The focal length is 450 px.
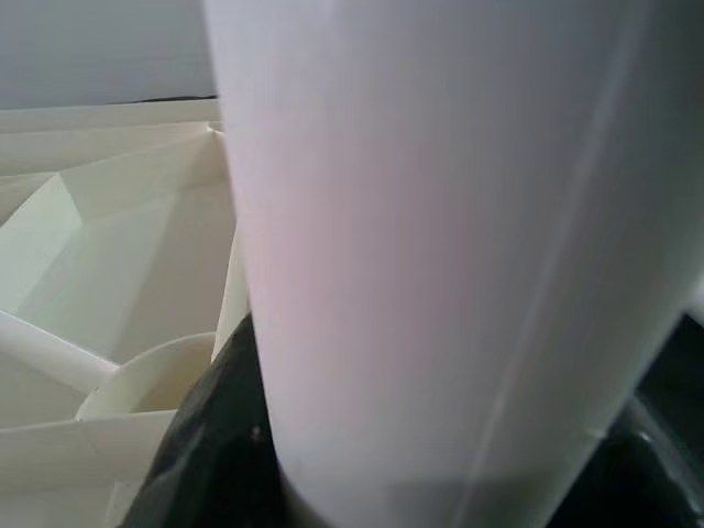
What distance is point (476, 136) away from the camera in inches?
1.65

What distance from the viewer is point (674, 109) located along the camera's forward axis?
0.135 ft

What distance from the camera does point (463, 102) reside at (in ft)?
0.135

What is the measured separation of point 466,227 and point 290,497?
45 mm

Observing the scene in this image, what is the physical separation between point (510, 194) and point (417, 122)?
12 mm

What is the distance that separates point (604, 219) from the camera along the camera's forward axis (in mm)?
45

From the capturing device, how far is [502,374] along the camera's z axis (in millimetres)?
53

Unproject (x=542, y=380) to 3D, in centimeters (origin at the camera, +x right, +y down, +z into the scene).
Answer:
(2.4, 1.5, 5.3)

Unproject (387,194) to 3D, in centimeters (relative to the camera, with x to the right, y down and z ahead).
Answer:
(0.4, -0.7, 4.5)

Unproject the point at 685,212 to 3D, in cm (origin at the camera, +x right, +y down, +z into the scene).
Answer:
(3.5, -0.5, 4.6)

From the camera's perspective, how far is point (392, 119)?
4.3 cm

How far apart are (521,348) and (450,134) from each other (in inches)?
1.03

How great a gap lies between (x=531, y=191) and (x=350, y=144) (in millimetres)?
19

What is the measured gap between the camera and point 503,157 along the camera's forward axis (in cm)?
4.2

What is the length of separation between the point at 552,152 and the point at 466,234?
1.1 centimetres

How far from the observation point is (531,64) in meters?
0.040

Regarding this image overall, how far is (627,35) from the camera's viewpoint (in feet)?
0.126

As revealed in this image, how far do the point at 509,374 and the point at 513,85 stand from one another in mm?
33
